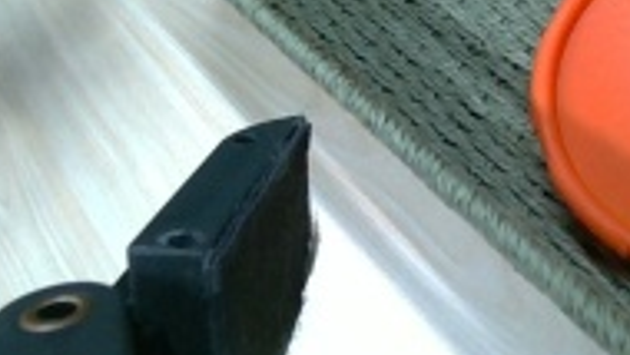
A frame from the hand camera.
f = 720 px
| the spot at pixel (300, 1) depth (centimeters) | 38.7 |
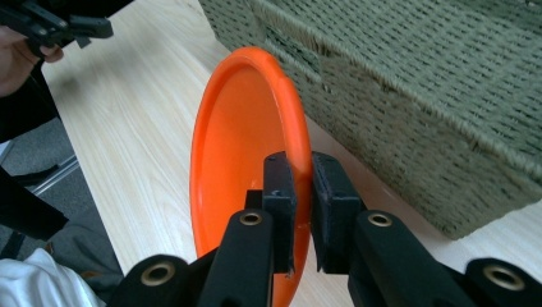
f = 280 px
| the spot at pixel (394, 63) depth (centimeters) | 31.0 |
